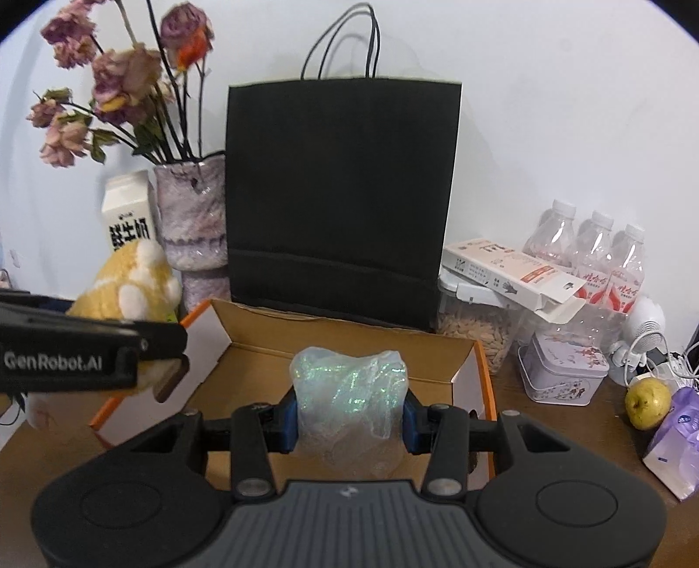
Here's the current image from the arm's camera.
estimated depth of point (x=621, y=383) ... 361 millimetres
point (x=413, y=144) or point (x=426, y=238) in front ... point (x=413, y=144)
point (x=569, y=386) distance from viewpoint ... 325 millimetres
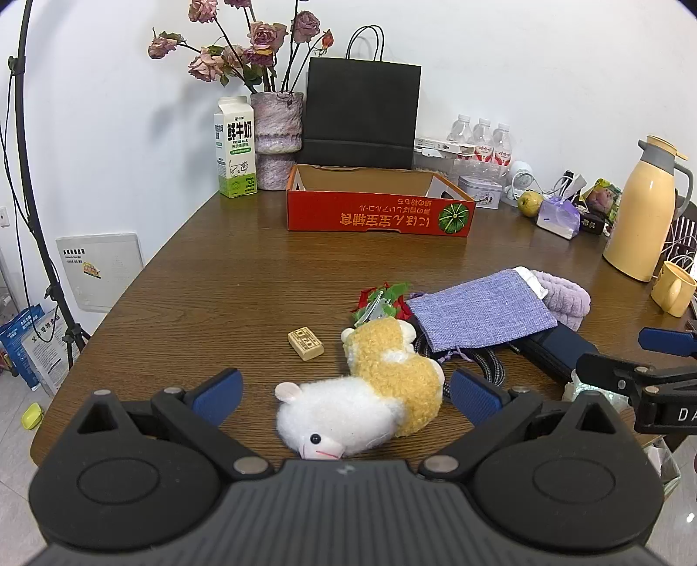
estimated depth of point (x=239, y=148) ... 643 millimetres
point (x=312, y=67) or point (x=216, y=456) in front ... point (x=216, y=456)
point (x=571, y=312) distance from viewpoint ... 321 millimetres
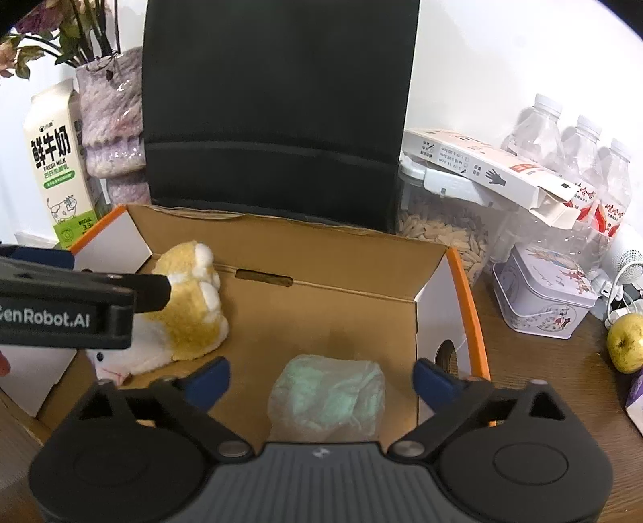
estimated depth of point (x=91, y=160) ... 248 millimetres
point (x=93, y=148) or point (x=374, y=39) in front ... point (x=374, y=39)
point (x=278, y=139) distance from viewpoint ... 221 millimetres
